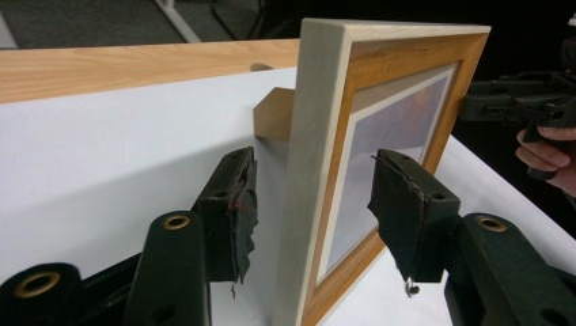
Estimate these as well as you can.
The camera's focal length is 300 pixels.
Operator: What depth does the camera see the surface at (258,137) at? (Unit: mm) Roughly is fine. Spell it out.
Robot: Three hundred twenty-nine millimetres.
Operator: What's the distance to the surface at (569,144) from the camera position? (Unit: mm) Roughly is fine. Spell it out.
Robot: Three hundred one millimetres.
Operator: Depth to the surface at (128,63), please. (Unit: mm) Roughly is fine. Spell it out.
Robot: Three hundred forty-eight millimetres.
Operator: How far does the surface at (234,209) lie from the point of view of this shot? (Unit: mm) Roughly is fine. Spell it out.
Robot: Seventy-four millimetres.
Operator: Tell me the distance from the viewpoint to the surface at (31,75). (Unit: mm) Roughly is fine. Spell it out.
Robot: Two hundred eighty-one millimetres.
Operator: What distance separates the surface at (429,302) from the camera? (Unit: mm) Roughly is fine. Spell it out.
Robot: Two hundred seventy-eight millimetres.
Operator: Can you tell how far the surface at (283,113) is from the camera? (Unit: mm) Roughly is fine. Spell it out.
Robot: Three hundred four millimetres.
